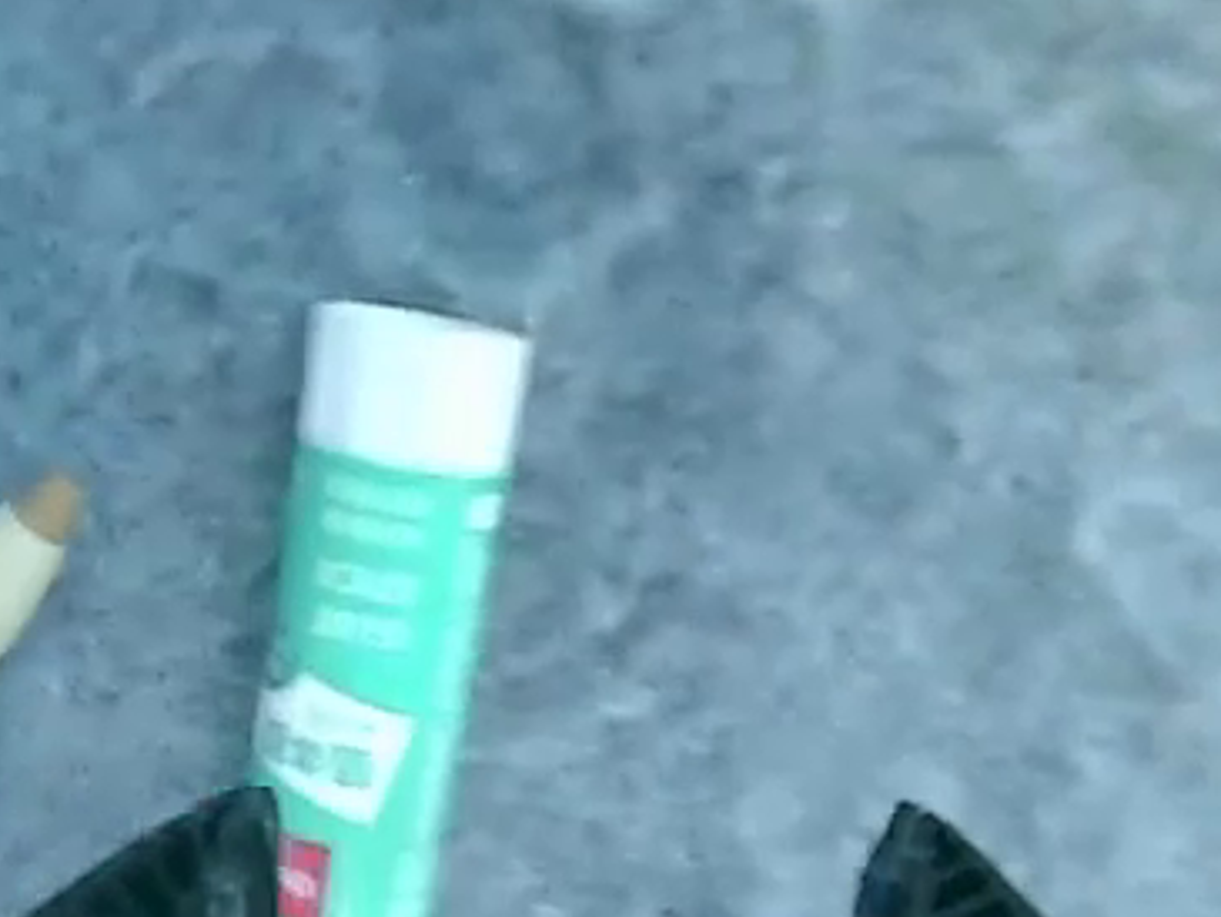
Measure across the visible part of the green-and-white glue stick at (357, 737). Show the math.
Real size ≈ 1.9 cm
Endpoints: (255, 720), (456, 754)
Apparent size = √((456 - 255)² + (754 - 720)²) = 204 px
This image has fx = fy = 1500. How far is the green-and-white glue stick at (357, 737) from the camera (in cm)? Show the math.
Depth = focal length · real size / apparent size = 1500 · 1.9 / 204 = 14.0 cm
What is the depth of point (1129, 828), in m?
0.153
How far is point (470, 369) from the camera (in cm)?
13.0
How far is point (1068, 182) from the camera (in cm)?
14.0
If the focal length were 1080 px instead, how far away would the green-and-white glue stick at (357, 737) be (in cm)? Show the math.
Depth = focal length · real size / apparent size = 1080 · 1.9 / 204 = 10.1 cm
